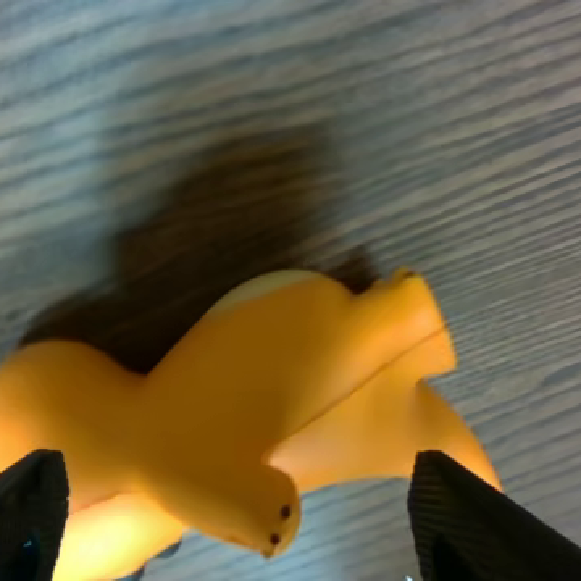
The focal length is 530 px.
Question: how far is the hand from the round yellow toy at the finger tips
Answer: 2.8 cm

